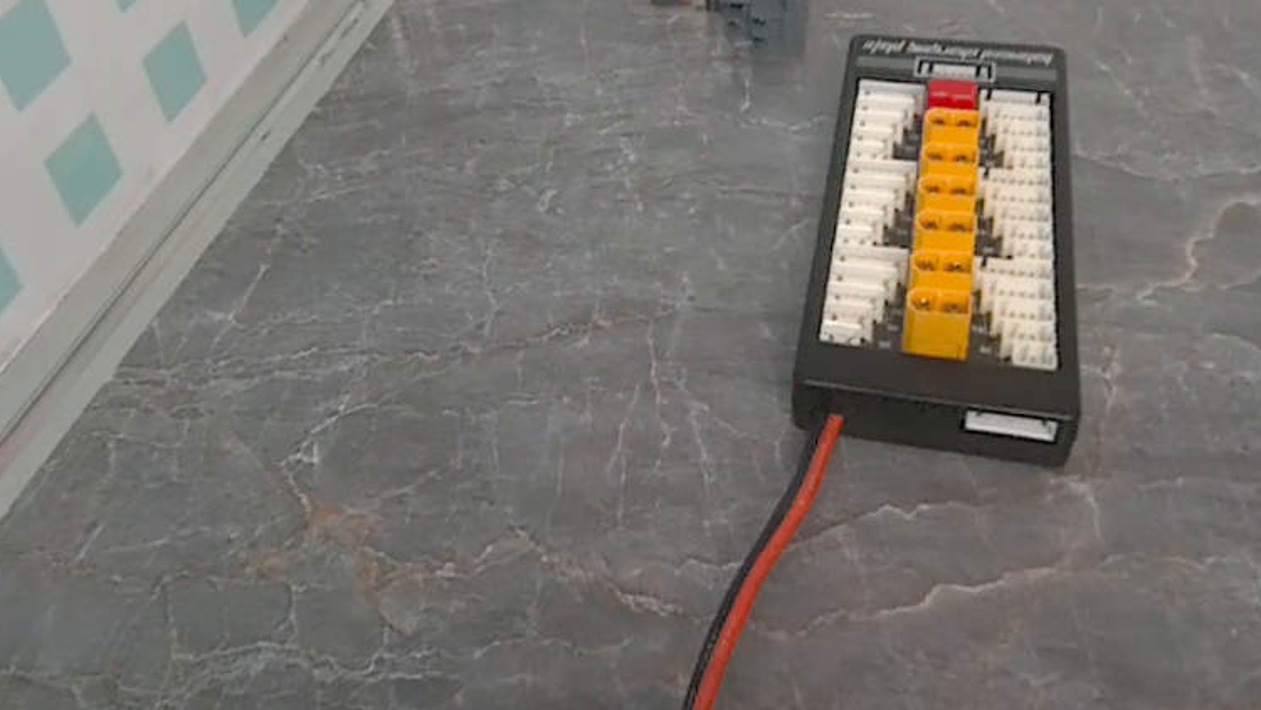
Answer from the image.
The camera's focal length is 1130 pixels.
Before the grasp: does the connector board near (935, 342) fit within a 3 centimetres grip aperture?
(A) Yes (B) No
(B)
